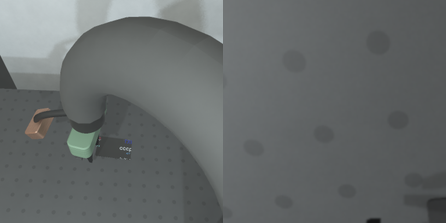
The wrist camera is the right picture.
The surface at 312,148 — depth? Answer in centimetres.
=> About 13 cm.
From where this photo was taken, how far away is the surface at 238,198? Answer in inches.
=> About 6 in.
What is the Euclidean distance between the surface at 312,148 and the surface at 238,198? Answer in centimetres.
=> About 5 cm.
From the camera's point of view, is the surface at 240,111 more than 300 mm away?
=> Nope.
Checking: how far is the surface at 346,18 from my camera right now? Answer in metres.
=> About 0.11 m.
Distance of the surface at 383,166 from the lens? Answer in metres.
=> About 0.13 m.
